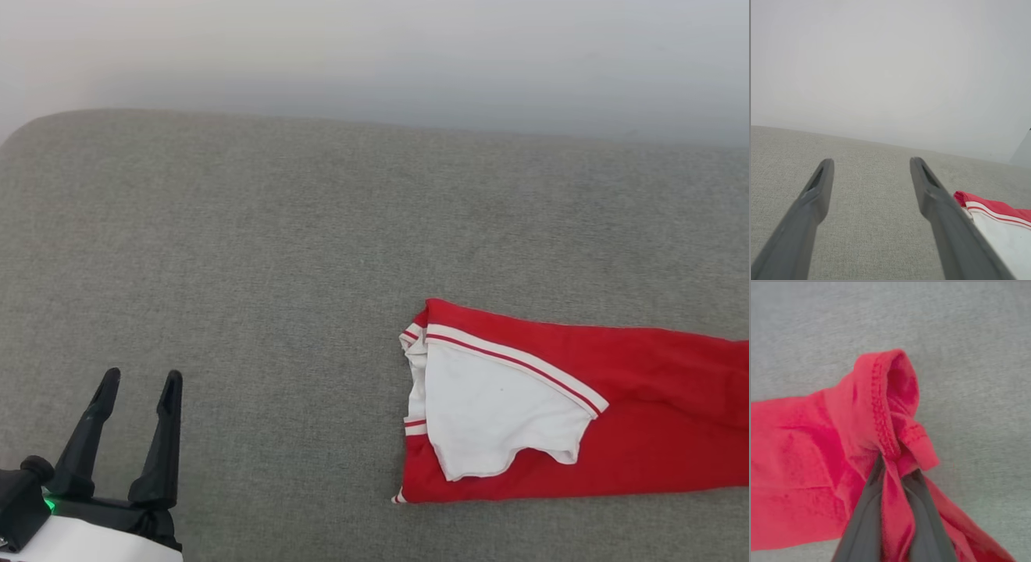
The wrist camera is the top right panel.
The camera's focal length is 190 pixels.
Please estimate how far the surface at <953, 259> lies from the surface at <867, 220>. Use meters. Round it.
Roughly 0.23 m.
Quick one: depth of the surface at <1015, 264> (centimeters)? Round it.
Roughly 25 cm.
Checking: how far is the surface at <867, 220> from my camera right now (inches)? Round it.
Roughly 11 in.
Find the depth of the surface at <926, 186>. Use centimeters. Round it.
Roughly 8 cm.
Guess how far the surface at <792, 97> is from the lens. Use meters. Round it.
Roughly 0.58 m.
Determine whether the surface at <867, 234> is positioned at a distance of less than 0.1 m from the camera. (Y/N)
N.
